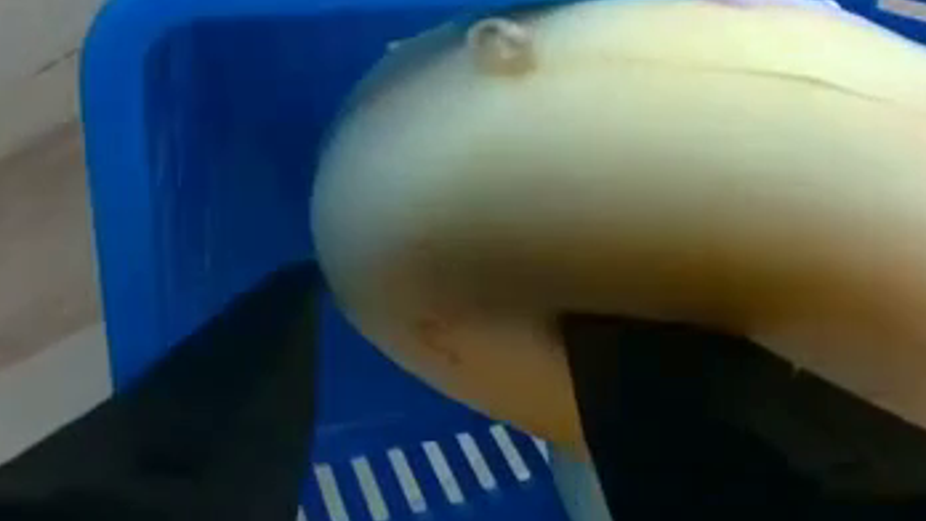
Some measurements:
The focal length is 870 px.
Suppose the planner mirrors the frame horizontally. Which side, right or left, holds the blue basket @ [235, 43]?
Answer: Right
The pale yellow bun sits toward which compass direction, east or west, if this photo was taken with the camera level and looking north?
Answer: East
